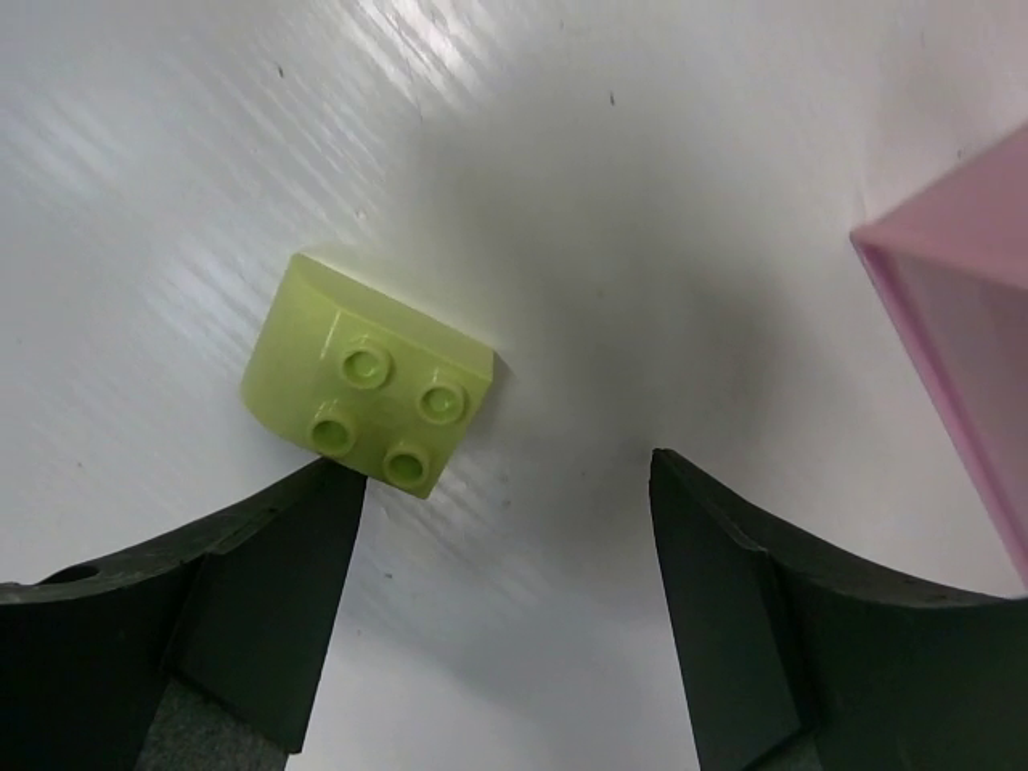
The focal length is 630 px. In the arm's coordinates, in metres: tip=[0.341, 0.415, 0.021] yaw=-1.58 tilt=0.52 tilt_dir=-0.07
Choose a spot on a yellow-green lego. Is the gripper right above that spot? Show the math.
Yellow-green lego: pixel (358, 378)
Where the gripper would land: (503, 457)
Gap right in the picture ≈ -0.025 m
Gap up in the picture ≈ 0.031 m
Picture right, in the arm's axes = (cos(yaw), sin(yaw)) = (cos(-1.58), sin(-1.58)) = (-0.009, -1.000)
Picture up, in the arm's axes = (-sin(yaw), cos(yaw)) = (1.000, -0.009)
Move = gap right × picture right + gap up × picture up = -0.025 × (-0.009, -1.000) + 0.031 × (1.000, -0.009) = (0.031, 0.025) m
Target = tip + move = (0.341, 0.415) + (0.031, 0.025) = (0.372, 0.440) m
Length of the move = √(0.031² + 0.025²) = 0.040 m
Lined up (within 0.02 m)? 0.040 ≥ 0.02, so no
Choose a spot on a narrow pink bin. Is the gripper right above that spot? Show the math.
Narrow pink bin: pixel (948, 256)
Where the gripper would land: (503, 457)
Gap right in the picture ≈ 0.077 m
Gap up in the picture ≈ 0.053 m
Picture right, in the arm's axes = (cos(yaw), sin(yaw)) = (cos(-1.58), sin(-1.58)) = (-0.009, -1.000)
Picture up, in the arm's axes = (-sin(yaw), cos(yaw)) = (1.000, -0.009)
Move = gap right × picture right + gap up × picture up = 0.077 × (-0.009, -1.000) + 0.053 × (1.000, -0.009) = (0.052, -0.077) m
Target = tip + move = (0.341, 0.415) + (0.052, -0.077) = (0.393, 0.338) m
Length of the move = √(0.052² + (-0.077)²) = 0.093 m
Lined up (within 0.02 m)? 0.093 ≥ 0.02, so no
